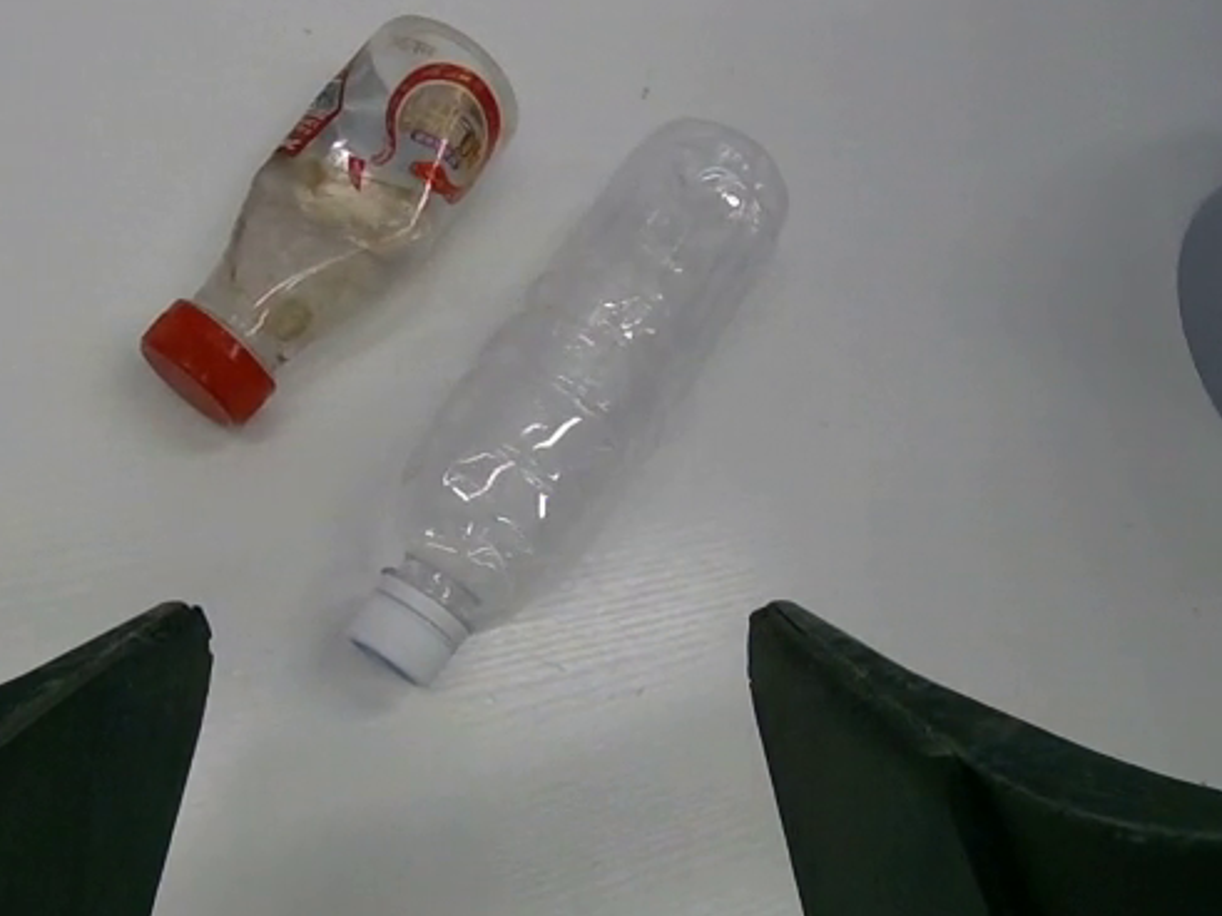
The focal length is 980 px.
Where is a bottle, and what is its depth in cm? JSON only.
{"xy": [536, 436], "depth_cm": 31.2}
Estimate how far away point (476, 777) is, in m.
0.305
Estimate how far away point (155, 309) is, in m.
0.323
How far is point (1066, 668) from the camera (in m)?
0.369
